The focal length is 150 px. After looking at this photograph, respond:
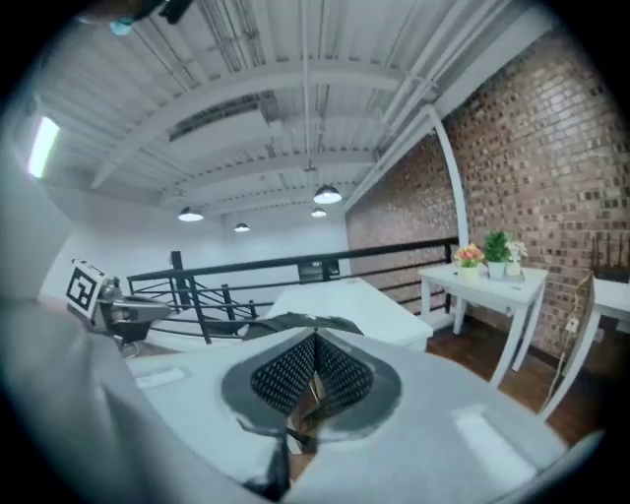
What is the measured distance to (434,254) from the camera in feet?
5.817

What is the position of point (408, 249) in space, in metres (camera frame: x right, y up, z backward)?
(0.883, 0.037, -1.329)

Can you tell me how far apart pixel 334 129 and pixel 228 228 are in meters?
5.751

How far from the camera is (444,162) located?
4.240ft

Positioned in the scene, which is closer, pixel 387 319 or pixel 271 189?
pixel 387 319

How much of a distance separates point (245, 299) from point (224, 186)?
167.33 inches

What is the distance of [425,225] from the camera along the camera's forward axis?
1890 millimetres

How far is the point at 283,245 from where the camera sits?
19.996 ft

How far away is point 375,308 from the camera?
23.81 inches

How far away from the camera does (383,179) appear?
2.868 meters

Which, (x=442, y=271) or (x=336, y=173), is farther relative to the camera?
(x=336, y=173)

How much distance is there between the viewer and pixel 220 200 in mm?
4355

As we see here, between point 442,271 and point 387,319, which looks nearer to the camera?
point 387,319

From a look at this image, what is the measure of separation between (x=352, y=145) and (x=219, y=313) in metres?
5.684

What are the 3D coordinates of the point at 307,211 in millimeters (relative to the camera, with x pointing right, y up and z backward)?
(-427, 1785, -6151)

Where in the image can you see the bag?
[294,322]

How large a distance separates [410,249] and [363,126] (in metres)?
2.236

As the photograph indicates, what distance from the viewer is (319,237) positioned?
6193mm
